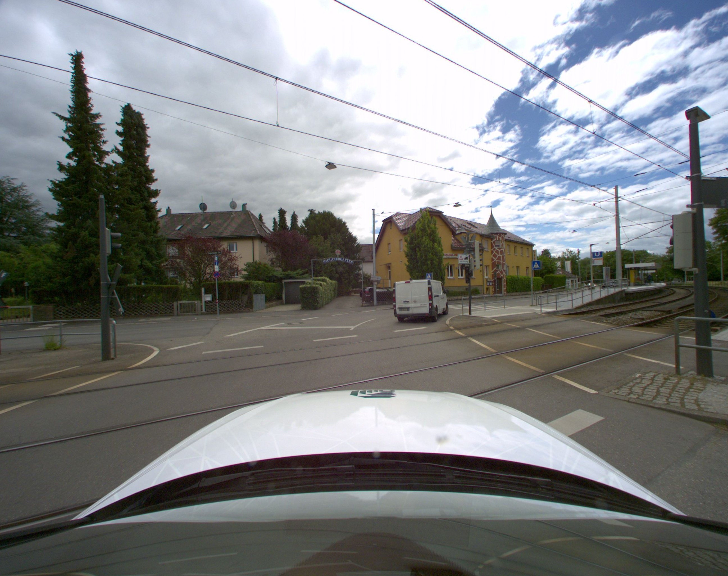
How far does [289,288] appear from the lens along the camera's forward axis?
2698 centimetres

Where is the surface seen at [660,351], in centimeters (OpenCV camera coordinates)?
(626, 137, 586)

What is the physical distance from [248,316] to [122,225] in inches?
386

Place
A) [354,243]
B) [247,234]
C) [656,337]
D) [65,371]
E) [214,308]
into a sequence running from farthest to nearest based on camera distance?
[354,243], [247,234], [214,308], [656,337], [65,371]

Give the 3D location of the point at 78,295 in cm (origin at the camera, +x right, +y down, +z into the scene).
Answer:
(-1769, 57, 1658)

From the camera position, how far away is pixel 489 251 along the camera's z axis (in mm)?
34927

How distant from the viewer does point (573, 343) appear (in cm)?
701

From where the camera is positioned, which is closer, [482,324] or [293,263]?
[482,324]

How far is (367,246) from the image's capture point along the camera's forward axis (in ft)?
220

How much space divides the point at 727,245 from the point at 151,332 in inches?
3236

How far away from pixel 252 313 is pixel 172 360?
13346mm

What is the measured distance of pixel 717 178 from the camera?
14.7 feet

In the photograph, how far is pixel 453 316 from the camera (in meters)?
13.6

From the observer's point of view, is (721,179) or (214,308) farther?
(214,308)

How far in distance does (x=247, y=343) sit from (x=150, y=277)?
1692 cm

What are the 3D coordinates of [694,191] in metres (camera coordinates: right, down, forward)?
(5.13, -1.48, 4.30)

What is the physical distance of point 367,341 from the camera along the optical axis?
8.01m

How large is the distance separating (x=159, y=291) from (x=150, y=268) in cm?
262

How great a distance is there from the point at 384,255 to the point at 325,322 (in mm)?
23054

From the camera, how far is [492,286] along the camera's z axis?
116ft

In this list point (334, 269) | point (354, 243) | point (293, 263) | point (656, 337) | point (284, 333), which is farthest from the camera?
point (354, 243)

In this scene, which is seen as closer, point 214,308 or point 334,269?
point 214,308

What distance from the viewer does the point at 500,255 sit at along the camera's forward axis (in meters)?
35.1
